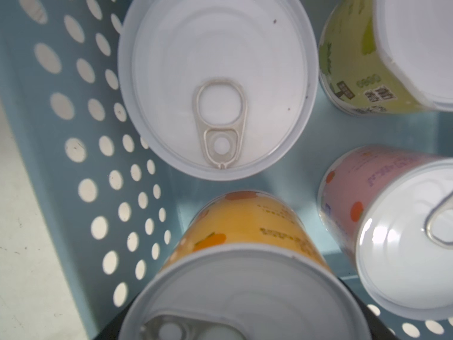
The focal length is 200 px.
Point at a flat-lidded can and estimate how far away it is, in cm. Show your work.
Pixel: (422, 216)
Edges: (411, 318), (434, 155)
Apparent size = √((434 − 411)² + (318 − 155)²) = 165 px
True size ≈ 7.6 cm
Distance = focal length × true size ÷ apparent size = 200 × 7.6 ÷ 165 = 9.2 cm
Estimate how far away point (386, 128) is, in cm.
14.0
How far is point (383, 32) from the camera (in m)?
0.074
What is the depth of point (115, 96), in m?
0.100
